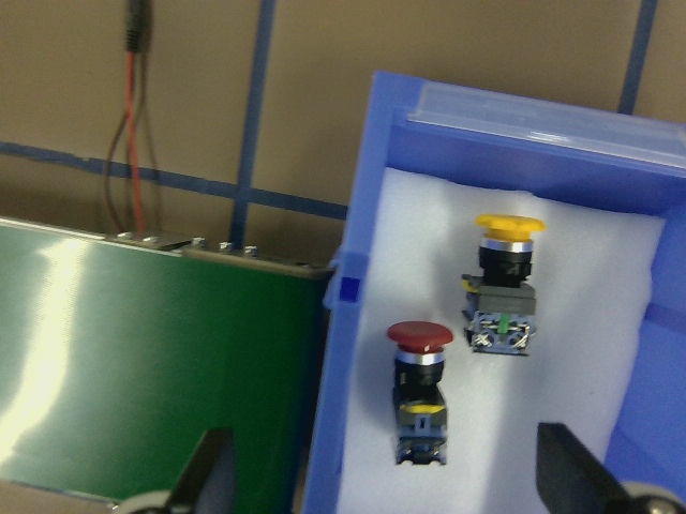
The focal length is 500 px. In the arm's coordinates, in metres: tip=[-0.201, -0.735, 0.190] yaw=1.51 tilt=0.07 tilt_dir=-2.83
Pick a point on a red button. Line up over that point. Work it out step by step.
Red button: pixel (415, 336)
Where the gripper would land: (371, 337)
Error right in the picture ≈ 0.024 m
Error up in the picture ≈ 0.006 m
Picture right, in the arm's axes = (cos(yaw), sin(yaw)) = (cos(1.51), sin(1.51)) = (0.061, 0.998)
Picture up, in the arm's axes = (-sin(yaw), cos(yaw)) = (-0.998, 0.061)
Move = error right × picture right + error up × picture up = 0.024 × (0.061, 0.998) + 0.006 × (-0.998, 0.061) = (-0.005, 0.024) m
New position = tip + move = (-0.201, -0.735) + (-0.005, 0.024) = (-0.206, -0.711) m
Distance to move = √((-0.005)² + 0.024²) = 0.025 m
Lined up already (within 0.02 m)? 0.025 ≥ 0.02, so no
